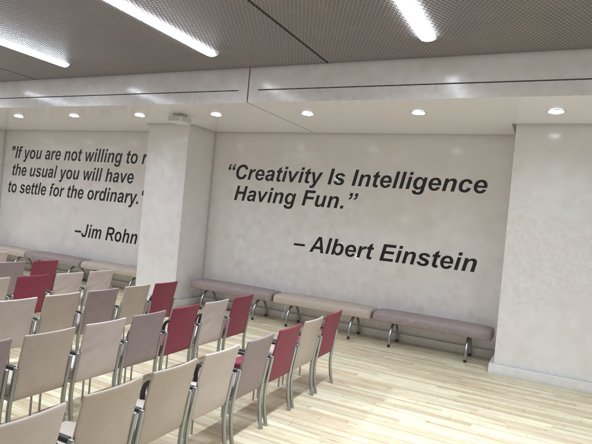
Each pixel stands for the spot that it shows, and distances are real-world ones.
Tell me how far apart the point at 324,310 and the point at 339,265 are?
94cm

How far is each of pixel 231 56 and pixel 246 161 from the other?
3.41 metres

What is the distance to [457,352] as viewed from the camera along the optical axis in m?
8.19

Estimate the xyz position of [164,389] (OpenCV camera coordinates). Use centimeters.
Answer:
(-85, 108, 332)

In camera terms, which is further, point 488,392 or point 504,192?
point 504,192

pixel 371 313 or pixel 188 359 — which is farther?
pixel 371 313

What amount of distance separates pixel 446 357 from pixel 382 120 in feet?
12.3

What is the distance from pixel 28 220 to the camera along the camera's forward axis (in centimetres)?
1300

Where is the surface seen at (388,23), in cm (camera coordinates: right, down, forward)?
(95, -204, 528)

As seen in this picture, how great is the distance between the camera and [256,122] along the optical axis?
894 centimetres

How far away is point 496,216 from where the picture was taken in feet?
26.4

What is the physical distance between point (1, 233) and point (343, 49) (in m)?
11.3

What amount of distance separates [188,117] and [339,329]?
459 cm

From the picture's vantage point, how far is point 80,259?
11.5 metres

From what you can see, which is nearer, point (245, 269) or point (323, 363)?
point (323, 363)

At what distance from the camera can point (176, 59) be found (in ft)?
23.9

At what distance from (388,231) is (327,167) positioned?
5.33 feet

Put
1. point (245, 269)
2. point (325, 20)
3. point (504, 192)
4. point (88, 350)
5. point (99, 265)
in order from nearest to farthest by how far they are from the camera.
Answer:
1. point (88, 350)
2. point (325, 20)
3. point (504, 192)
4. point (245, 269)
5. point (99, 265)

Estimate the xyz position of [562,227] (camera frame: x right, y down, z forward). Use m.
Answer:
(3.58, 0.07, 6.87)

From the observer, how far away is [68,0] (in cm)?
545

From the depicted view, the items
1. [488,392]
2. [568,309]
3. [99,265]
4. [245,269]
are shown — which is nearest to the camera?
[488,392]

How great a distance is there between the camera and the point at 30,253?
1208 centimetres

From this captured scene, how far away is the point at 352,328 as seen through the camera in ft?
29.5
